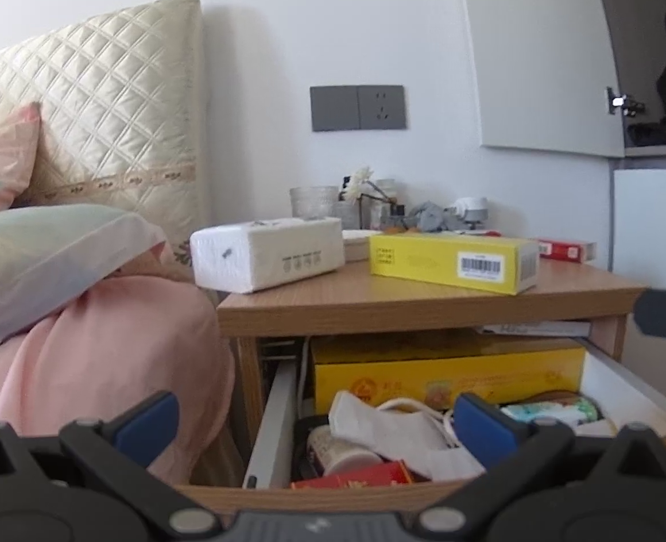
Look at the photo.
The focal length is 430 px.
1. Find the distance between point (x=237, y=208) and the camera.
It's 75.8 cm away.
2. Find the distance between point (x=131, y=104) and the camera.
It's 58.4 cm away.
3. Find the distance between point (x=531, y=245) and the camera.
It's 32.9 cm away.
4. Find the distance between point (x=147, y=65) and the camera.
It's 58.2 cm away.
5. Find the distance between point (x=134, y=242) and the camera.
It's 43.9 cm away.
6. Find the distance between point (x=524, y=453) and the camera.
It's 7.5 cm away.
